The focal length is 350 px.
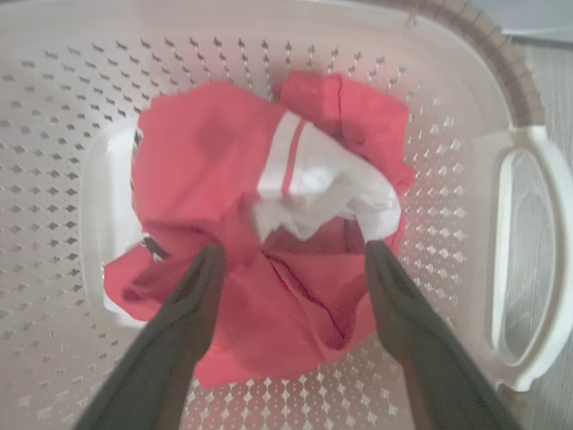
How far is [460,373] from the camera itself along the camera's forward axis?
0.195ft

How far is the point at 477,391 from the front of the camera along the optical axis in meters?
0.06

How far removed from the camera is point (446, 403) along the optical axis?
0.184 ft

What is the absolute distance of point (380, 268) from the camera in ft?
0.30

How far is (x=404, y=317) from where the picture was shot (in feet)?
0.24

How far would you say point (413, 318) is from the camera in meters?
0.07

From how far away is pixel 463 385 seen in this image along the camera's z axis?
0.06 meters
